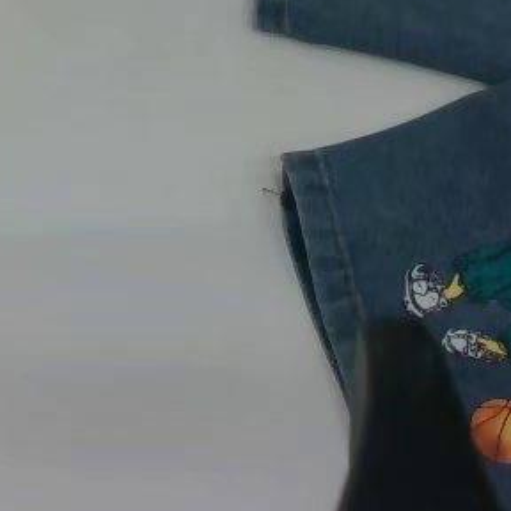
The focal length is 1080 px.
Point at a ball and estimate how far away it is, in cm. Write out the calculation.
Pixel: (504, 432)
Endpoints: (506, 400), (506, 463)
Size in pixels = 463 - 400 = 63 px
Actual size ≈ 2.6 cm
Depth = focal length * actual size / size in pixels = 1080 * 2.6 / 63 = 44.6 cm
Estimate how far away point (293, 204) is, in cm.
50.7
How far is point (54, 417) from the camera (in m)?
0.455
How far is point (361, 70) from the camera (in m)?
0.562
